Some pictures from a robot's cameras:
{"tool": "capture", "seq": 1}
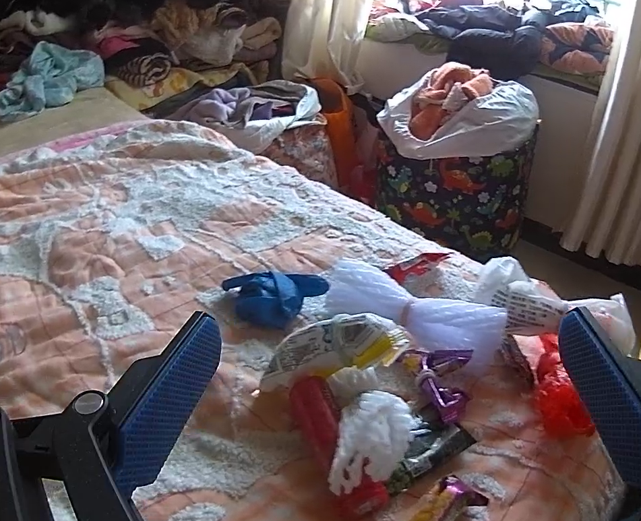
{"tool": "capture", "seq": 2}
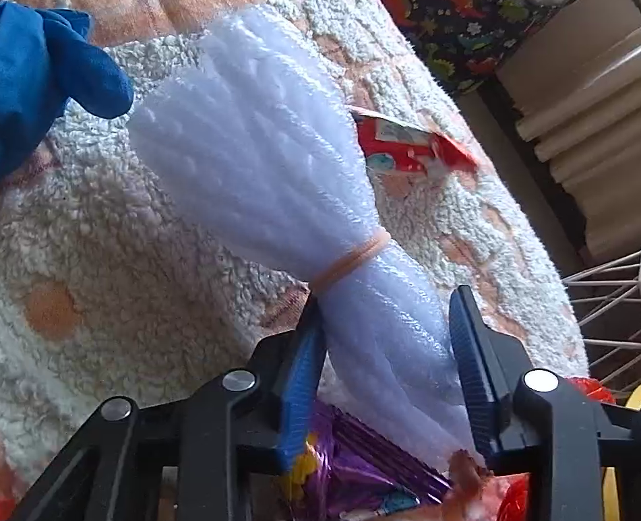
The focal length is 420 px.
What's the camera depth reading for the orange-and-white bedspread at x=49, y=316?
3.7 inches
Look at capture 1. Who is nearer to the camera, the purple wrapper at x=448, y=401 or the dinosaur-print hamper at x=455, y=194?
the purple wrapper
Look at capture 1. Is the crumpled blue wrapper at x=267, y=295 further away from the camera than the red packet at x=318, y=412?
yes
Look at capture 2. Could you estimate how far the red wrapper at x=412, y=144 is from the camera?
6.5 inches
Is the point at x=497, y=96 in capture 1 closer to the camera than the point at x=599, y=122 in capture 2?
no
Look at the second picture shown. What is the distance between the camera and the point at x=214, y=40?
3.7 inches
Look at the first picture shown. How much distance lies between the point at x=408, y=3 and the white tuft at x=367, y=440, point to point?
84.7 inches
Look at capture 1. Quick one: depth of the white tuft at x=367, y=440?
7.4 inches
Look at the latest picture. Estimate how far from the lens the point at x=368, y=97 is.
7.0 inches
